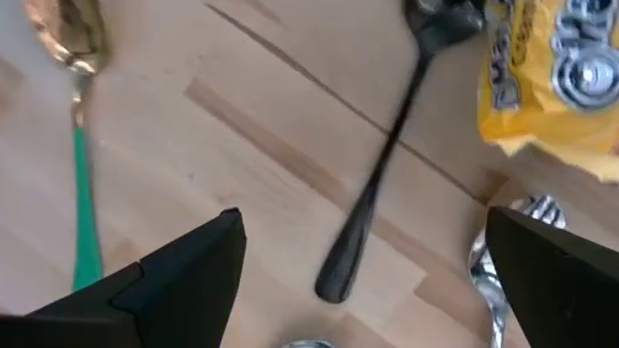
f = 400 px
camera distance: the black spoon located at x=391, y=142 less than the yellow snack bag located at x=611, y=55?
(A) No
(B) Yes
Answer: A
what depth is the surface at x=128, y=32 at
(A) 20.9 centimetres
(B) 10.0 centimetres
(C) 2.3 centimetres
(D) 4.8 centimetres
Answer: A
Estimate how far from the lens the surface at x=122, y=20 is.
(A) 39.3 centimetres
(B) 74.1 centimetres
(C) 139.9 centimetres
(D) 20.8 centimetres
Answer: D
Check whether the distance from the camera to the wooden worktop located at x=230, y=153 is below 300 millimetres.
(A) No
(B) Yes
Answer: B
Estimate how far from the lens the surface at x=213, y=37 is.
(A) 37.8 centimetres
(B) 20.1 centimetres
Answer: B
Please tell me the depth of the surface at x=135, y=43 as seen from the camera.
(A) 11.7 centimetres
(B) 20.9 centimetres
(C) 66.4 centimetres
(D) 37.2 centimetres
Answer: B
